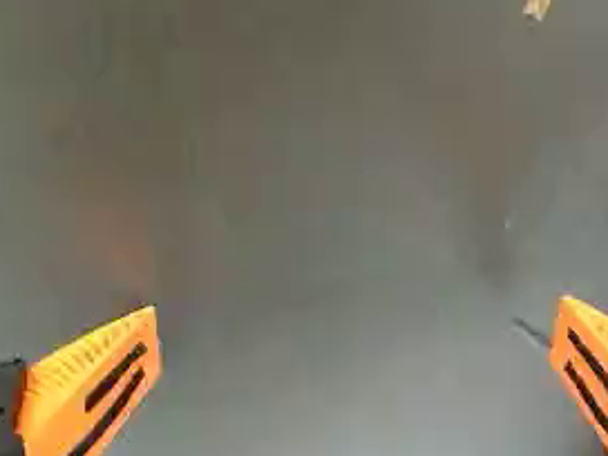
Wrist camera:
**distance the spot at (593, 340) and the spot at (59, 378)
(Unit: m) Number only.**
0.15

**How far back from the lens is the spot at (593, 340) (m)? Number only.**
0.15

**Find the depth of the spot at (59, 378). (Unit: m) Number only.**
0.15

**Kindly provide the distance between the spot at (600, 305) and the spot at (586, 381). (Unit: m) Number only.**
0.10

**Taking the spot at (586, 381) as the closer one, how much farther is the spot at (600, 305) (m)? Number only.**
0.08

